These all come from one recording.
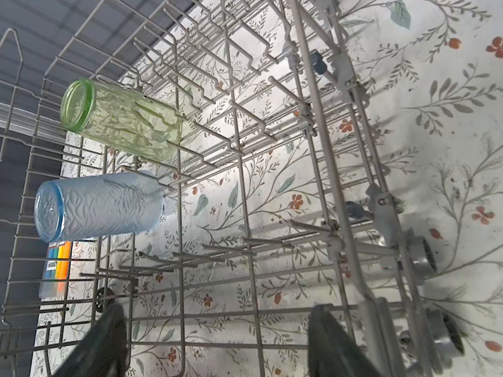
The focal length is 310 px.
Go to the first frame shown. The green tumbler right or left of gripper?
left
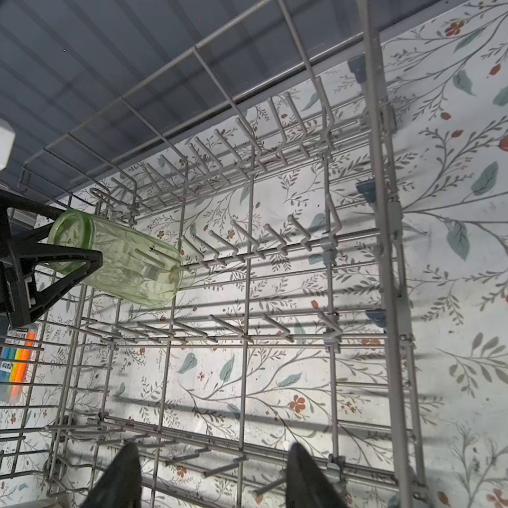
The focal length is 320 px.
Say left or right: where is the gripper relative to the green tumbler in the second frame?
right
